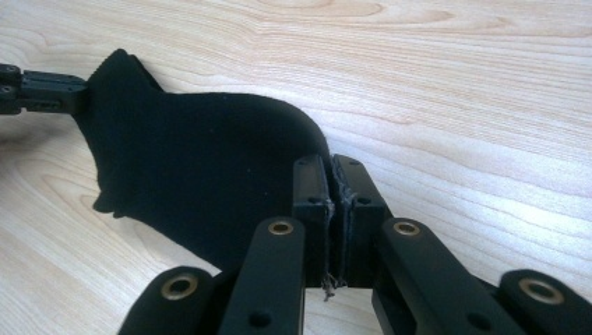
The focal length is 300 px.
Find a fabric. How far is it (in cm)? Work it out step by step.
Pixel: (196, 152)
Endpoints: (158, 230), (223, 94)
Size in pixels = √((223 - 158)² + (230 - 94)²) = 151 px
Actual size ≈ 10.3 cm
Depth = focal length · actual size / size in pixels = 300 · 10.3 / 151 = 20.5 cm
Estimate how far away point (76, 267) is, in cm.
20.6
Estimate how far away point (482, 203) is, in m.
0.163
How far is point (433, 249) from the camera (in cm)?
6.4
